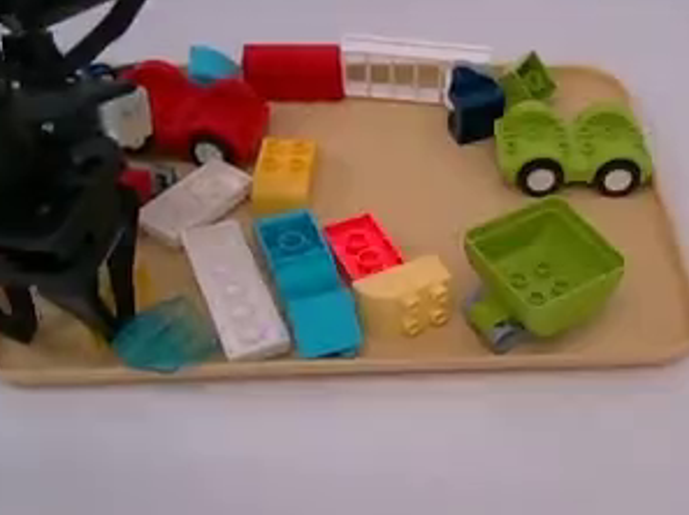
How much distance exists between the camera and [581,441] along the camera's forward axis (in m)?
0.430

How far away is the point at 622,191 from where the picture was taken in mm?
551

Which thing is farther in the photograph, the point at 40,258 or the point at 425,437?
the point at 425,437

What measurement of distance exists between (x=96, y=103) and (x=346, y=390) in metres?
0.179

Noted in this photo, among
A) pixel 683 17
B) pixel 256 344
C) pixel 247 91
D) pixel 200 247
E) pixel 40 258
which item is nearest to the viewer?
pixel 40 258

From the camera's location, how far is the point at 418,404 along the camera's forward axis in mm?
452

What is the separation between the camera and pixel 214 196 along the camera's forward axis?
1.796ft

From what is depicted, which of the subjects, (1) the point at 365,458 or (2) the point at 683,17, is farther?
(2) the point at 683,17

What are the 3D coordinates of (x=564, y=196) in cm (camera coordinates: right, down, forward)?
(13.7, -3.8, 55.8)

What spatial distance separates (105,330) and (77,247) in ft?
0.225

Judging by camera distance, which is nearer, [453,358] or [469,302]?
[453,358]

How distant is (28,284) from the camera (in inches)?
16.05

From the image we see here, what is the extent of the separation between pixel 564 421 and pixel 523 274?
82 mm

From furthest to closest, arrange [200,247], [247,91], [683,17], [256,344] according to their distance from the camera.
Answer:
[683,17] → [247,91] → [200,247] → [256,344]

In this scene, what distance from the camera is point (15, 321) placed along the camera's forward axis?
481mm

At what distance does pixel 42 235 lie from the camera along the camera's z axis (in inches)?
15.39

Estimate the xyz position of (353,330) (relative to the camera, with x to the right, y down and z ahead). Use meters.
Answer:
(0.005, 0.037, 0.460)

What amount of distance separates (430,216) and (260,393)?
156 millimetres

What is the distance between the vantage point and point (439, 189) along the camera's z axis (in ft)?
1.856

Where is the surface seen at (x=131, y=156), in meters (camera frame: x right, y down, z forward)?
(-0.129, -0.061, 0.593)

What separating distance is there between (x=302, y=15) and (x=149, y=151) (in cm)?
20.4

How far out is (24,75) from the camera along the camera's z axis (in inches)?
17.03

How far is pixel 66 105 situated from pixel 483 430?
24.6cm
